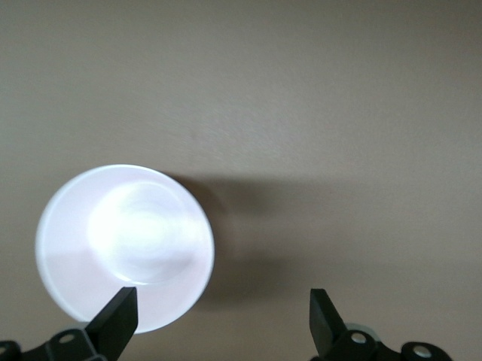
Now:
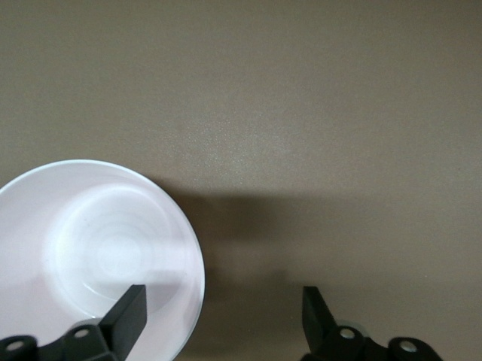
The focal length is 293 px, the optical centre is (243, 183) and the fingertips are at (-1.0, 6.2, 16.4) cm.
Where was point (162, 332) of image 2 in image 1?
[177, 293]
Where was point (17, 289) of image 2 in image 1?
[72, 259]
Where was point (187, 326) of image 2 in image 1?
[197, 289]
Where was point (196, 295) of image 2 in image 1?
[205, 268]
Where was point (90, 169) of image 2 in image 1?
[121, 171]
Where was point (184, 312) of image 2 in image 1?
[194, 280]
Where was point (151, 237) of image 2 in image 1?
[170, 221]
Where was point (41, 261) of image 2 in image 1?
[88, 238]
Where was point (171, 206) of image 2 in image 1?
[187, 197]
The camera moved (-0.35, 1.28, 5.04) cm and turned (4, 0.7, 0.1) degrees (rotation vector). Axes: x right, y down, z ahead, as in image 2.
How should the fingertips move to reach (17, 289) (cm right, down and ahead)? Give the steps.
In image 1: (72, 259)
Lens distortion: small
Corrected for the turn = (72, 259) rotated by (-4, -0.7, -0.1) degrees = (64, 282)
Parallax in x = 64 - 17 = 47 px
Pixels from centre = 64 - 243 = -179 px
Depth = (focal length · move right - pixels from centre · move ahead) / parallax = (293 · (-0.35) - (-179) · 5.04) / 47 = (-102.55 - (-902.16)) / 47 = 799.61 / 47 = 17.0 cm
Right of the camera ≈ -13.3 cm
Down from the camera ≈ 6.2 cm
From the fingertips = (right, down, depth) - fingertips = (-13.3, 6.2, 17.0) - (-1.0, 6.2, 16.4) = (-12.3, 0.0, 0.6) cm
Between the fingers? no
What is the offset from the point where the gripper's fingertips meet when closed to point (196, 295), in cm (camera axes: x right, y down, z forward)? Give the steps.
In image 1: (205, 268)
Lens distortion: small
Corrected for the turn = (205, 268) rotated by (-4, -0.7, -0.1) degrees = (201, 291)
Parallax in x = 201 - 196 = 5 px, too small to triangulate
Estimated depth ≈ 16.0 cm
Right of the camera = (x - centre x) · depth / focal length = (196 - 243) · 16.0 / 293 = -2.6 cm
Down from the camera = (y - centre y) · depth / focal length = (295 - 183) · 16.0 / 293 = 6.1 cm
From the fingertips = (right, down, depth) - fingertips = (-2.6, 6.1, 16.0) - (-1.0, 6.2, 16.4) = (-1.6, -0.1, -0.4) cm
Between the fingers? yes
